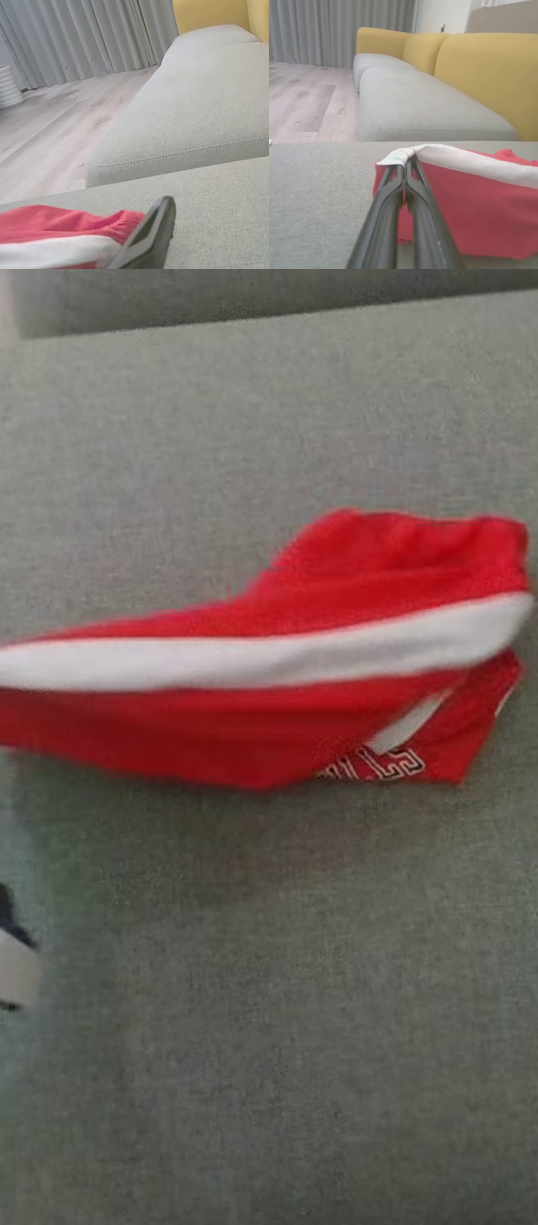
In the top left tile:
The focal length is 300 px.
the surface at (52, 35) observed depth ... 13.0 ft
estimated depth of the surface at (92, 62) ... 13.0 ft
farther object (the surface at (68, 61) | the surface at (171, 209)) ... The surface at (68, 61)
